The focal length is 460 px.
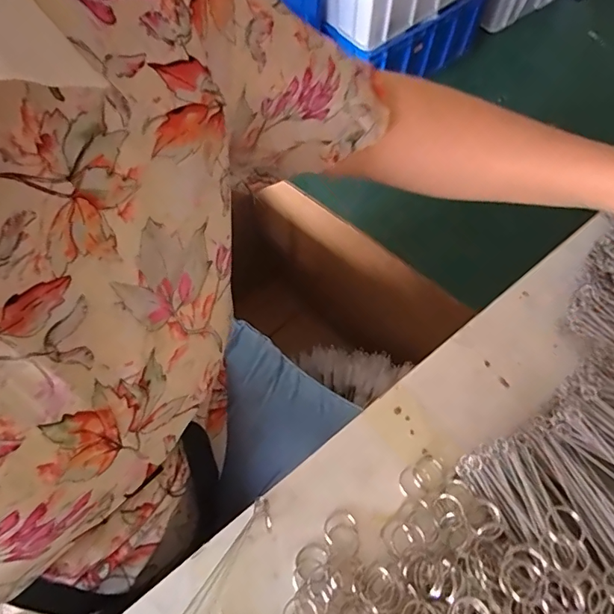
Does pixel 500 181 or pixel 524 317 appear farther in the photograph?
pixel 524 317

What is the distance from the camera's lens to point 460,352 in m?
0.41

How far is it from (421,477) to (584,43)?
7.170 feet

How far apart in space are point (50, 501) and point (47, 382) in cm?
6.3

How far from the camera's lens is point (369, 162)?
1.242 ft

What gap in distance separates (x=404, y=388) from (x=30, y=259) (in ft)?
0.99

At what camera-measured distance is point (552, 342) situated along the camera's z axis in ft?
1.37

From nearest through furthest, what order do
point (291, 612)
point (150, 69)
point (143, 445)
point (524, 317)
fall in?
1. point (150, 69)
2. point (143, 445)
3. point (291, 612)
4. point (524, 317)

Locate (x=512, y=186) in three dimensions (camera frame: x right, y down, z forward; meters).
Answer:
(0.151, -0.089, 0.337)

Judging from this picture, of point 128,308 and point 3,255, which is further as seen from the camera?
point 128,308

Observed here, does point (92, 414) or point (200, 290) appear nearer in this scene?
point (92, 414)

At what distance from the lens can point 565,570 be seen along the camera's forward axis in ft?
0.99

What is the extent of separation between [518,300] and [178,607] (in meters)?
0.38

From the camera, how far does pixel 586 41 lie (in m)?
1.85

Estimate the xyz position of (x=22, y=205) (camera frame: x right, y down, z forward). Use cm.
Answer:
(-11.4, -4.1, 18.4)

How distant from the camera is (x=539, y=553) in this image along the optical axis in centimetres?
31.4

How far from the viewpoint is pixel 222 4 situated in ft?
0.79

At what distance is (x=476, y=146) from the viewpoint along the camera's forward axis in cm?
33.6

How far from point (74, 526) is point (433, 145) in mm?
340

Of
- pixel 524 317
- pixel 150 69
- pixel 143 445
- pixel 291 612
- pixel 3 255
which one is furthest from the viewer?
pixel 524 317

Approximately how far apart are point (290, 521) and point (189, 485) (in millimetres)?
86

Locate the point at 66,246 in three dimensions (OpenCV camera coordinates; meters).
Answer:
(-0.109, -0.027, 0.208)

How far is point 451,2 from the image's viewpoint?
4.694ft
